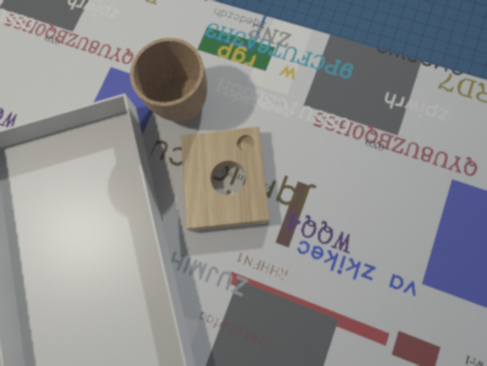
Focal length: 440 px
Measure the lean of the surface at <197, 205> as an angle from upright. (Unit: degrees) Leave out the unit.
90
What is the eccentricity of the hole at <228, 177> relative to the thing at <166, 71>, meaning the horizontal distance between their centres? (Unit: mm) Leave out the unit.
83
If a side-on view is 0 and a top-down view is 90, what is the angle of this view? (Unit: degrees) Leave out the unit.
75
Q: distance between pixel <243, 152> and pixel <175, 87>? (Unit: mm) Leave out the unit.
84
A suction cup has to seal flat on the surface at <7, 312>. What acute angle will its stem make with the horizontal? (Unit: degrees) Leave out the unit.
0
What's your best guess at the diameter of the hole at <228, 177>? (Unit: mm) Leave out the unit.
28
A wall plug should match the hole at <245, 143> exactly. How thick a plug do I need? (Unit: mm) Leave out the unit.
14
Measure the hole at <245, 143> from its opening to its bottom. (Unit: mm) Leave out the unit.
4
